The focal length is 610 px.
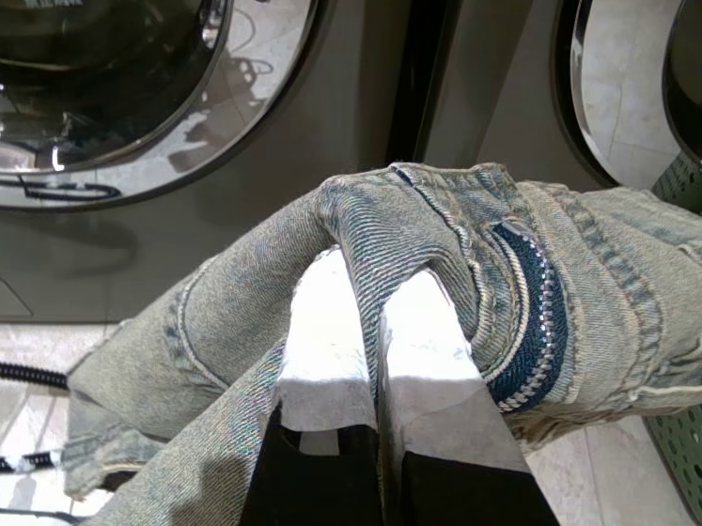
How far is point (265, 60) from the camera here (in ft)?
1.566

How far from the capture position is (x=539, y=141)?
55.5cm

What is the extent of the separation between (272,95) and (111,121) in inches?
5.51

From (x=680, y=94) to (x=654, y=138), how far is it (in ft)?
0.146

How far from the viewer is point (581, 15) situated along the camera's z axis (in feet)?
1.453

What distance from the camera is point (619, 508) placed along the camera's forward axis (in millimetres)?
779

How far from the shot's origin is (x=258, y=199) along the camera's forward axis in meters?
0.634

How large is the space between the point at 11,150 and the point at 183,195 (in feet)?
0.520

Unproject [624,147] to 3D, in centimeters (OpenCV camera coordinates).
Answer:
(23.5, -10.0, 55.1)

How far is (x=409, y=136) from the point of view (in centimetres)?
62.2

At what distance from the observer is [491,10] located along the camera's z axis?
45.9cm

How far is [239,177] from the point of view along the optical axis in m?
0.598

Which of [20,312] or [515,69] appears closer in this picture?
[515,69]

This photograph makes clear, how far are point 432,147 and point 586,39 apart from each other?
0.174 metres

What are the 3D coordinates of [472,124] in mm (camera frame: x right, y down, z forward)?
(104, -121, 548)

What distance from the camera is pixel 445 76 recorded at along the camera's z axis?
0.523 metres

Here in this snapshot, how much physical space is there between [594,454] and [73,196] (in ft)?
2.306

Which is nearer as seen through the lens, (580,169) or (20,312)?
(580,169)

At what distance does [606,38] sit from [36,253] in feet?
1.980

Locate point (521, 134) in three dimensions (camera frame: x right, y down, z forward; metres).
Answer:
(0.146, -0.112, 0.550)

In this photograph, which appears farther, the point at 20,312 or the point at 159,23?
the point at 20,312
